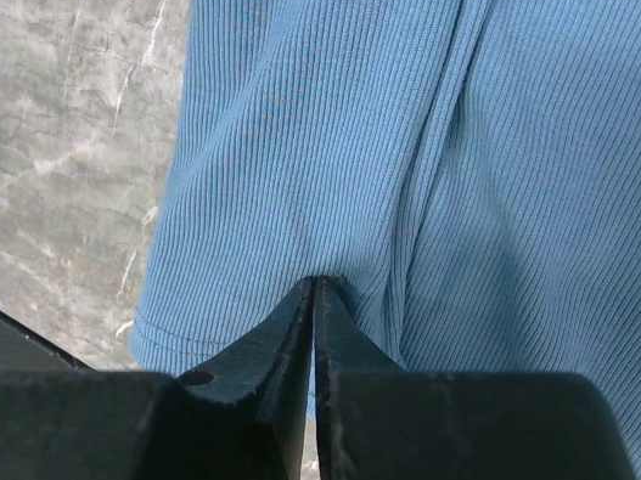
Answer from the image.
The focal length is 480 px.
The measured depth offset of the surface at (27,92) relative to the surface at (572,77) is 7.1 centimeters.
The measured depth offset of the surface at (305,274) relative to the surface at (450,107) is 2.5 centimeters.
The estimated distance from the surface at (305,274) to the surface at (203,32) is 7.5 centimeters.
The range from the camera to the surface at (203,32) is 13.4 centimeters.
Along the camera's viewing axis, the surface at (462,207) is 13.0 centimeters out.
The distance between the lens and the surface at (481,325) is 13.5 centimeters.
